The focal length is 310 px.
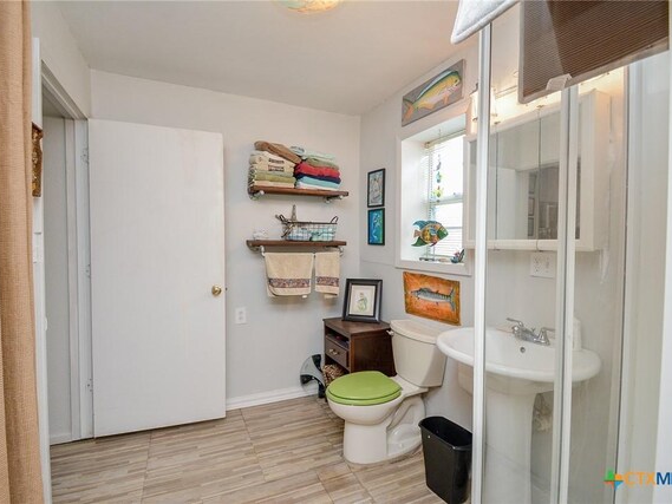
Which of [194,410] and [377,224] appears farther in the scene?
[377,224]

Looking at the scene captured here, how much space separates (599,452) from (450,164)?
1691 millimetres

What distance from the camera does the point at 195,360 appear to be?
2.07m

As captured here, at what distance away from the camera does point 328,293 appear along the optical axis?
2.40m

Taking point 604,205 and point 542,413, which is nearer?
point 604,205

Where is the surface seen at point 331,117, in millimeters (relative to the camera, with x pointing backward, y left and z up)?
(-2625, 45, 1124)

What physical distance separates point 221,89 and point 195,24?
26.7 inches

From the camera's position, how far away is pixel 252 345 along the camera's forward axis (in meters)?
2.40

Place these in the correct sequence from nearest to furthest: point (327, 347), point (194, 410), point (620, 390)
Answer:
point (620, 390)
point (194, 410)
point (327, 347)

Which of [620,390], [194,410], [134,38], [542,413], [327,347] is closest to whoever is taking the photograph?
[620,390]

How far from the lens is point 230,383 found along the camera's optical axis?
2.34 metres

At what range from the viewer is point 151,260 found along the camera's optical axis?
1.96 metres

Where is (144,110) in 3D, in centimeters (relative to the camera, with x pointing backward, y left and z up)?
(-207, 129, 95)

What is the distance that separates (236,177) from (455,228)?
5.19 feet

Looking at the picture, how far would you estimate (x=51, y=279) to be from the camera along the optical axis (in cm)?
183

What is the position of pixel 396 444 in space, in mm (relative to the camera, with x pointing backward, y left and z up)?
(-1864, -351, -1135)

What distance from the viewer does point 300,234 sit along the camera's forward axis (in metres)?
2.33

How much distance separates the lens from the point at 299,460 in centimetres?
177

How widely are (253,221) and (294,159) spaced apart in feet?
1.81

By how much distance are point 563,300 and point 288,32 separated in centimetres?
171

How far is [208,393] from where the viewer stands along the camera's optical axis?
2.10m

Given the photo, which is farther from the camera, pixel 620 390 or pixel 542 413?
pixel 542 413

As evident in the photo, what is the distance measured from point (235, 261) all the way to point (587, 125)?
2102 mm
